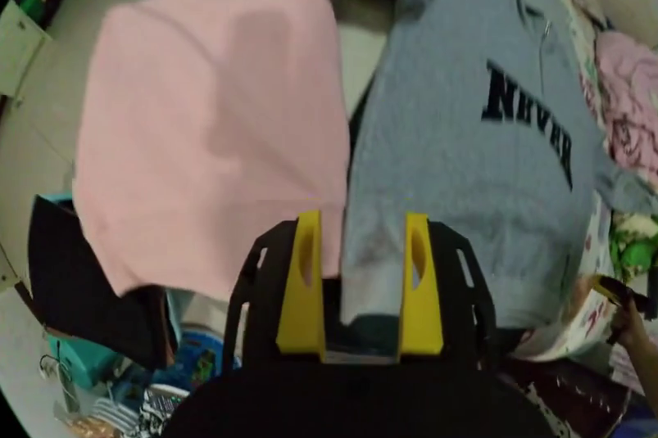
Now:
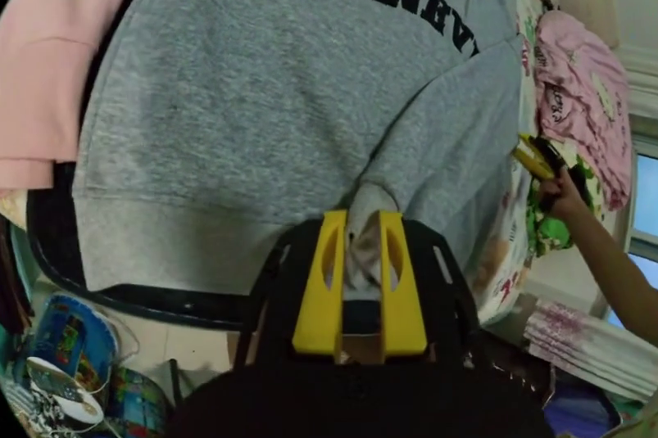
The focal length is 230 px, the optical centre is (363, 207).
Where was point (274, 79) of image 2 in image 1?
[450, 200]
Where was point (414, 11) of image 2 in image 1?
[512, 116]
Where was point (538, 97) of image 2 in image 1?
[609, 134]
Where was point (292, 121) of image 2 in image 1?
[461, 224]
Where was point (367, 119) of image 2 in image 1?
[497, 213]
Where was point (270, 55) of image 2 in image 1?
[447, 185]
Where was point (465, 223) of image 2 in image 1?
[556, 267]
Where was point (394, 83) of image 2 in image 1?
[509, 182]
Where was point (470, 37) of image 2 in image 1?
[550, 117]
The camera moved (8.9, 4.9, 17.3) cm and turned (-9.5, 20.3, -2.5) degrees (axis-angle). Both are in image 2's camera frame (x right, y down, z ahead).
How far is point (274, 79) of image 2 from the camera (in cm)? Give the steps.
Match in image 1: (450, 200)
Lens distortion: too large to triangulate
Estimated depth ≈ 17.5 cm
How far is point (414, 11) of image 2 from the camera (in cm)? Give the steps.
Match in image 1: (512, 116)
Lens distortion: too large to triangulate
Estimated depth ≈ 25.1 cm
